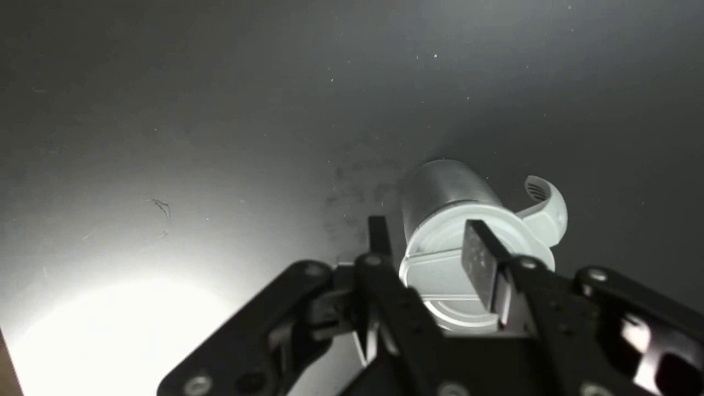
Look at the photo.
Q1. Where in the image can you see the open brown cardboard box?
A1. No open brown cardboard box in view.

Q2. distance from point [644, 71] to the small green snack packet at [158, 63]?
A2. Not in view.

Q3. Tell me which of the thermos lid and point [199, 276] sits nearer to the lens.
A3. The thermos lid.

